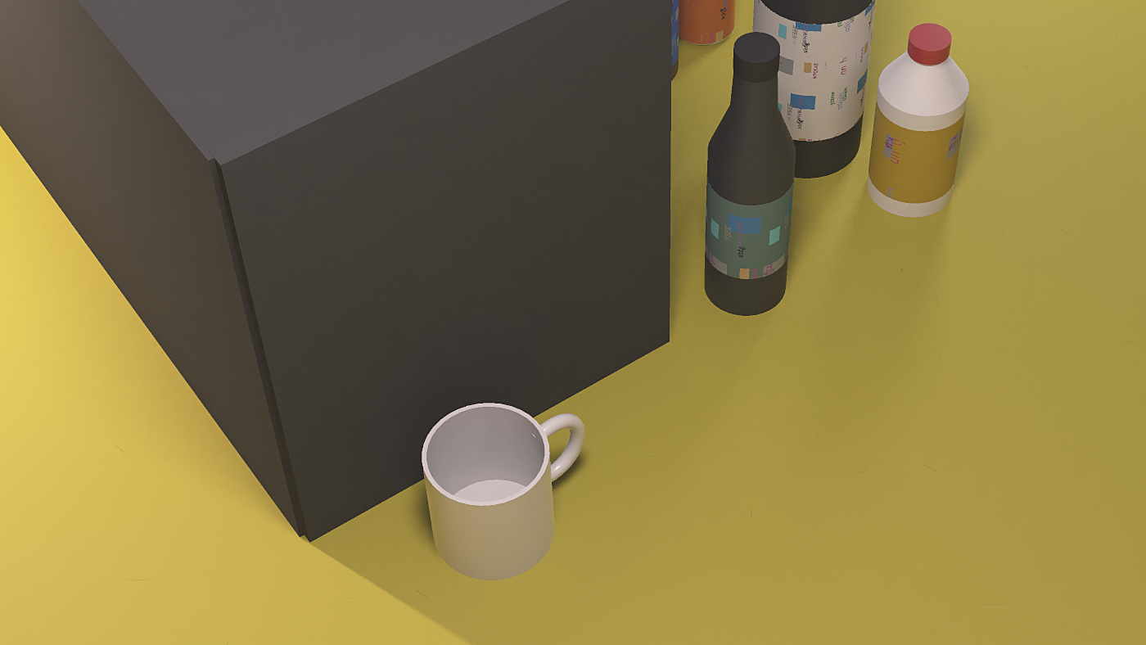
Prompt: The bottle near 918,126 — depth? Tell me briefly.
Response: The bottle near 918,126 is at a depth of 4.7 ft.

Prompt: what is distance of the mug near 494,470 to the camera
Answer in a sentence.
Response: The picture puts the mug near 494,470 at a depth of 4.4 ft.

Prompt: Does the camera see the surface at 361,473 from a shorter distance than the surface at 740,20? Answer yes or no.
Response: yes

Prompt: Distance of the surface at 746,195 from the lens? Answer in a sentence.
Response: The surface at 746,195 lies at roughly 4.4 ft from the camera.

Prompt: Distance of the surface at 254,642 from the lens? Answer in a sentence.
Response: From the viewpoint of this photo, the surface at 254,642 is 4.2 ft away.

